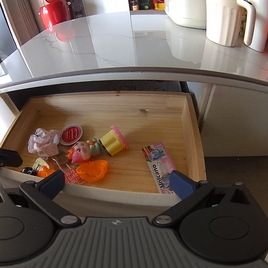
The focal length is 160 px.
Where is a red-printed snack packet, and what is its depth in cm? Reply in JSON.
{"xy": [72, 175], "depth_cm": 28.6}
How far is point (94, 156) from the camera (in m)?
0.312
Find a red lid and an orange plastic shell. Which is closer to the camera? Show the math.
Red lid: at (71, 135), depth ≈ 35.3 cm
Orange plastic shell: at (92, 169), depth ≈ 28.5 cm
Comparison: 28.5 < 35.3
Closer to the camera: orange plastic shell
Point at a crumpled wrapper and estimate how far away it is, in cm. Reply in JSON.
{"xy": [42, 143], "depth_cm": 31.5}
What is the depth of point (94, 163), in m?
0.290
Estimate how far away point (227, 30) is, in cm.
20.4
